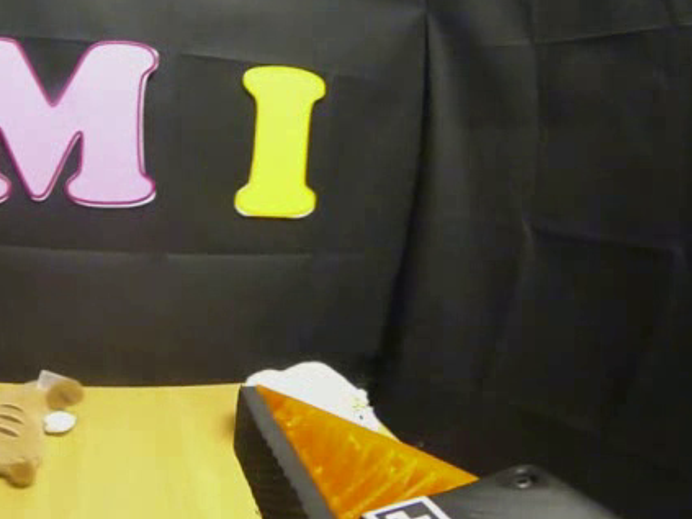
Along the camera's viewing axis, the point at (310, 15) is 92.6 cm out.
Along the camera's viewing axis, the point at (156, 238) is 86.8 cm out.
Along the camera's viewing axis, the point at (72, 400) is 65.2 cm out.
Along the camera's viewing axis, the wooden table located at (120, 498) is 51.0 cm out.
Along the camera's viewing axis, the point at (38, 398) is 59.8 cm out.
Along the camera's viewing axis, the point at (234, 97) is 88.2 cm out.
